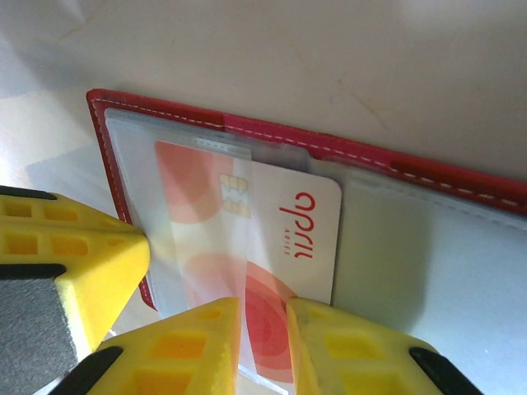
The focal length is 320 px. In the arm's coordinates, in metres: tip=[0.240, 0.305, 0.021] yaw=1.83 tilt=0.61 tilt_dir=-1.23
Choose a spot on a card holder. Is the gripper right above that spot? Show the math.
Card holder: pixel (432, 238)
Going straight down, the gripper lands at: (275, 302)
Offset right in the picture ~ 0.034 m
Offset up in the picture ~ 0.038 m
Picture right, in the arm's axes = (cos(yaw), sin(yaw)) = (cos(1.83), sin(1.83)) = (-0.256, 0.967)
Picture up, in the arm's axes = (-sin(yaw), cos(yaw)) = (-0.967, -0.256)
Move = offset right * picture right + offset up * picture up = 0.034 * (-0.256, 0.967) + 0.038 * (-0.967, -0.256) = (-0.045, 0.023) m
New position = tip + move = (0.240, 0.305) + (-0.045, 0.023) = (0.195, 0.328) m
Distance to move = sqrt((-0.045)**2 + 0.023**2) = 0.051 m
Lined up (within 0.02 m)? 0.051 >= 0.02, so no
